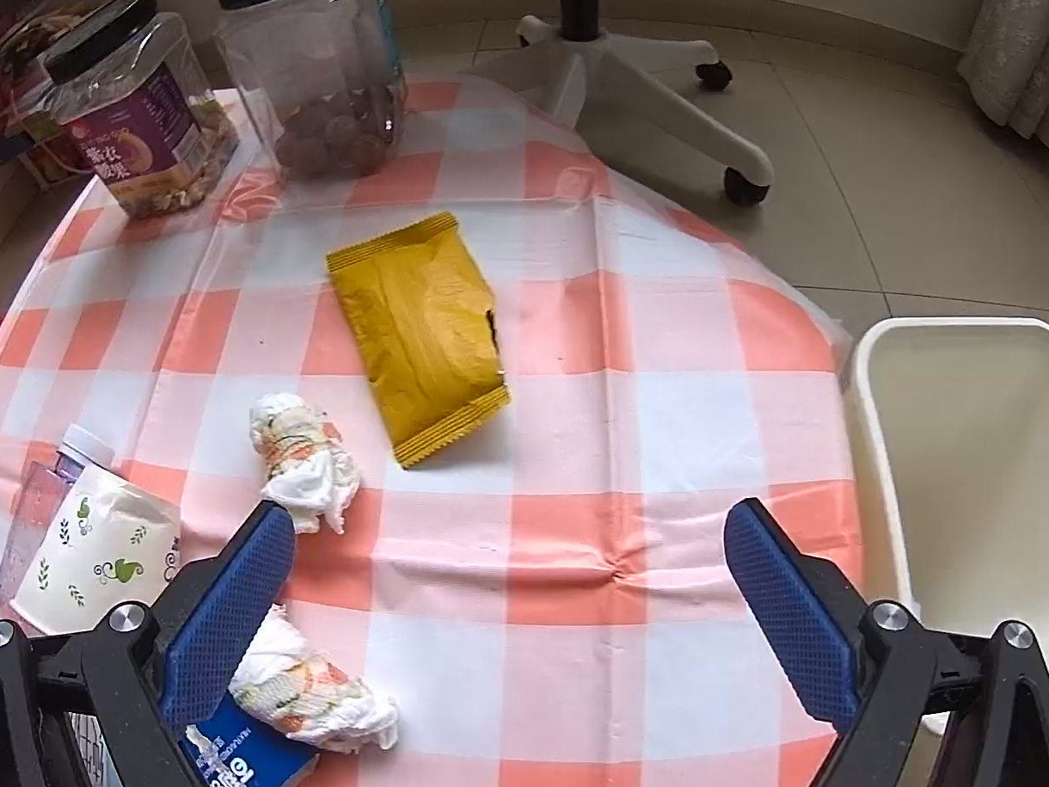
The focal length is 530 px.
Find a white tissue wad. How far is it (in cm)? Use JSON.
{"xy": [285, 685], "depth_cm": 14.8}
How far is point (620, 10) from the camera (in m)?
0.963
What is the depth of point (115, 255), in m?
0.327
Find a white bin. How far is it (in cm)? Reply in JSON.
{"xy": [949, 506], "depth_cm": 34.3}
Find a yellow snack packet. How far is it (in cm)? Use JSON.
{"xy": [414, 297], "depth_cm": 24.7}
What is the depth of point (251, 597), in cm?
8.5
